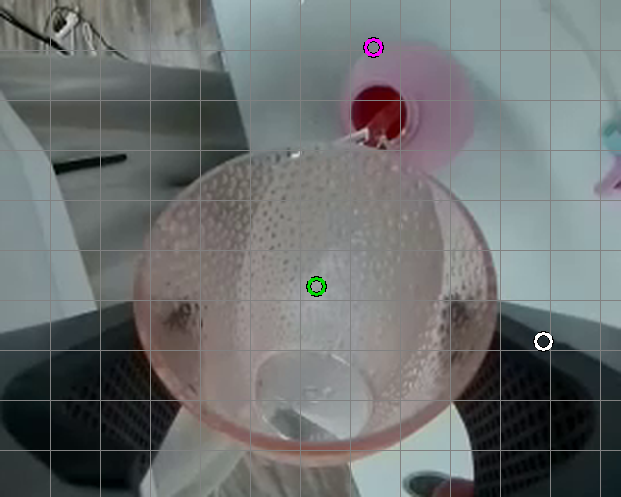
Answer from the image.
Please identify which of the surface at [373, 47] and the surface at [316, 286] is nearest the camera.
surface at [316, 286]
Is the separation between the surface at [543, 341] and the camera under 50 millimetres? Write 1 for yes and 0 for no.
0
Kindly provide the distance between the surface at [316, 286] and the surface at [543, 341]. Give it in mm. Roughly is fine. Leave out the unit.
64
